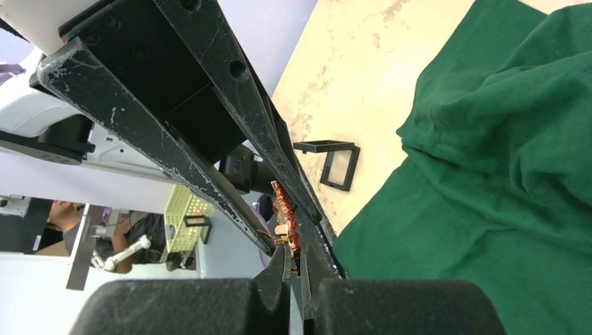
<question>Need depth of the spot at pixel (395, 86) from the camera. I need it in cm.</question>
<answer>42.4cm</answer>
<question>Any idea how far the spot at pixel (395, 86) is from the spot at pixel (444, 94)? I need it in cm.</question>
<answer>19.9cm</answer>
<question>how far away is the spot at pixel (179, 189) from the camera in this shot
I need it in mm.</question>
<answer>1173mm</answer>
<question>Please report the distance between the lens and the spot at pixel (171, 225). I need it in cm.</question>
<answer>118.3cm</answer>
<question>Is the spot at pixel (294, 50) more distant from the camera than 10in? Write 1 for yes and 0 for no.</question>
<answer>1</answer>
